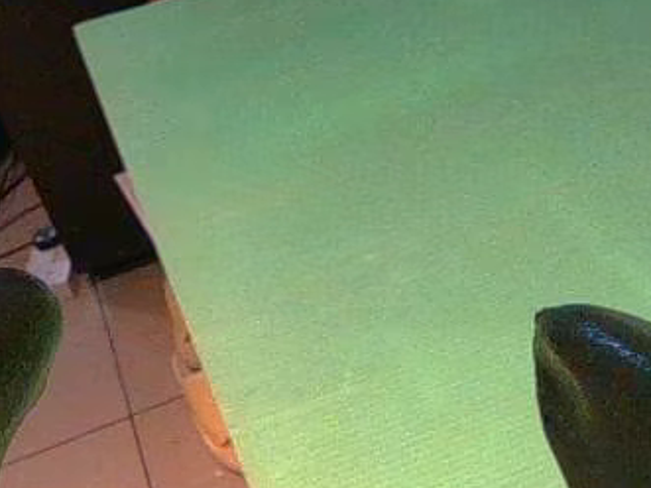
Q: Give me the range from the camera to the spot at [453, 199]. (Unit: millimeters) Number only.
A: 351
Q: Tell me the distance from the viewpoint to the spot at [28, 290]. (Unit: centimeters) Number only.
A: 9.8
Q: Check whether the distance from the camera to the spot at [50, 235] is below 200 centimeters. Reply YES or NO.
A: YES
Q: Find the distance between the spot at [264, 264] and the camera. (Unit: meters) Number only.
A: 0.332
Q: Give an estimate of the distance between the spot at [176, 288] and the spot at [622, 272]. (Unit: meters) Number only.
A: 0.172
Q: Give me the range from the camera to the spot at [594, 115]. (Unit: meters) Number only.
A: 0.387
